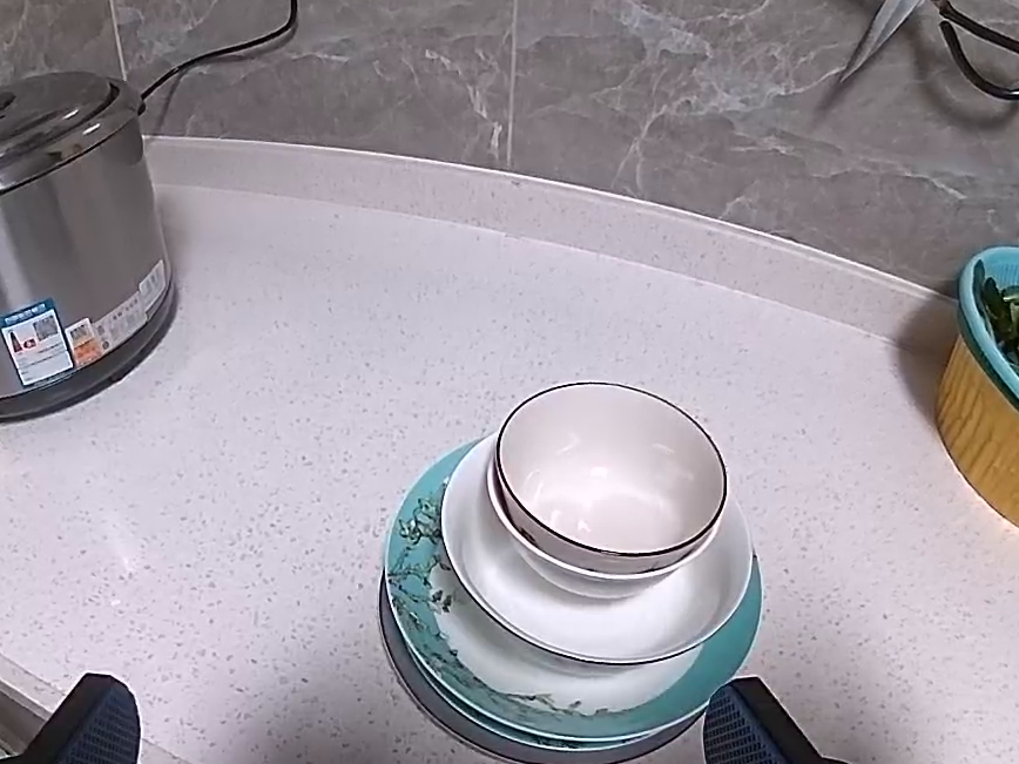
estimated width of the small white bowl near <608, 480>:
14.0 cm
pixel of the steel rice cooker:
<12, 247>
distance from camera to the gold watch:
no gold watch in this image
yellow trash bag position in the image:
not in frame
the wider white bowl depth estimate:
43.1 cm
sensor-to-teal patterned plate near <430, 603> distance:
43.6 cm
